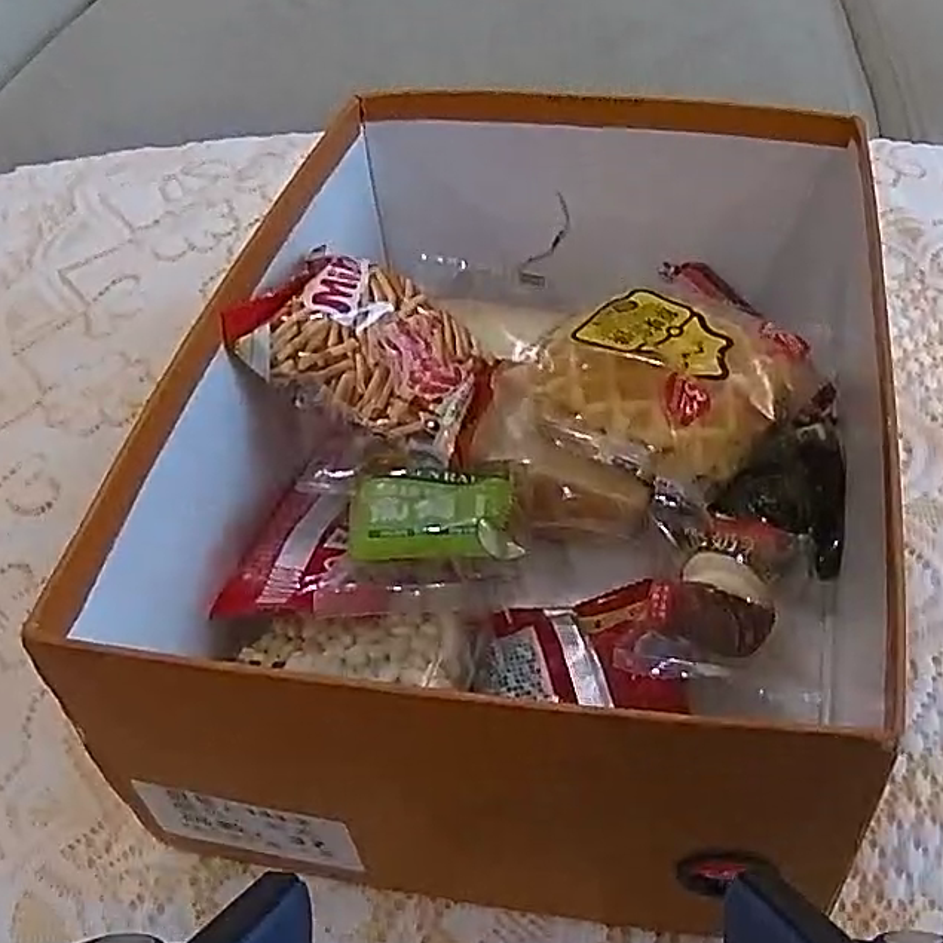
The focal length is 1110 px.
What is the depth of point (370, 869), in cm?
31.7
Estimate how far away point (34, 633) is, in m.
0.257
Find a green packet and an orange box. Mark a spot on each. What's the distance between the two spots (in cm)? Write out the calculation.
Green packet: at (429, 513), depth ≈ 33.5 cm
Orange box: at (487, 801), depth ≈ 26.9 cm
Gap across the image ≈ 8.0 cm
Depth gap = 33.5 - 26.9 = 6.6 cm
Straight-line distance = √(gap across the image² + depth gap²) = √(8.0² + 6.6²) = 10.4 cm
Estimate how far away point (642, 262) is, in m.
0.462
